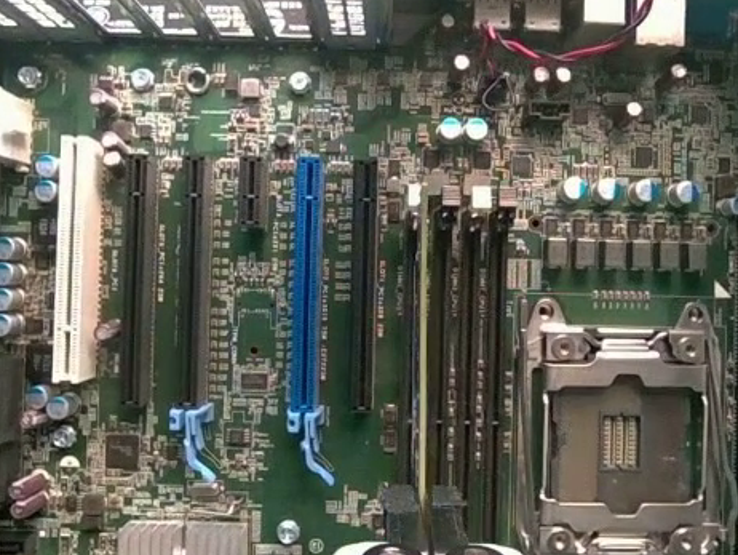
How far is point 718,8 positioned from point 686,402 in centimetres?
14.5

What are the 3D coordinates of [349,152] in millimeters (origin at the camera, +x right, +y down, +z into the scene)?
(-7, -46, 233)

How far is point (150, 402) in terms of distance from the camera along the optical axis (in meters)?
0.234

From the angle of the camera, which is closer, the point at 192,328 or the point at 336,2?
the point at 336,2

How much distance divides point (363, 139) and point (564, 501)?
151mm

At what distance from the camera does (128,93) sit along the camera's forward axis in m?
0.235

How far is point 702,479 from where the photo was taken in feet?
0.736

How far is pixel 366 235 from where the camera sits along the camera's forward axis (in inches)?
8.92

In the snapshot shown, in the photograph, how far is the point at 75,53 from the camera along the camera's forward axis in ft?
0.771

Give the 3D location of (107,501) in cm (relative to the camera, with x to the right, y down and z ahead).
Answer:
(-9.5, 8.2, 23.4)

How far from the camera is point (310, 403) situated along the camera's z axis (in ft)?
0.731

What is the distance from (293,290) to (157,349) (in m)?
0.054

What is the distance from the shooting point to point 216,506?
23.3 centimetres

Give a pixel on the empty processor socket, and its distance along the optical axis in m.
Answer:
[623, 432], 0.228 m

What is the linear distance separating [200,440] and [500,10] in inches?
7.22

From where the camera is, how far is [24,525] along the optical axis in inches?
9.20

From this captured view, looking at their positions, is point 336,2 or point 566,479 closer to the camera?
point 336,2

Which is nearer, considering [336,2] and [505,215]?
[336,2]
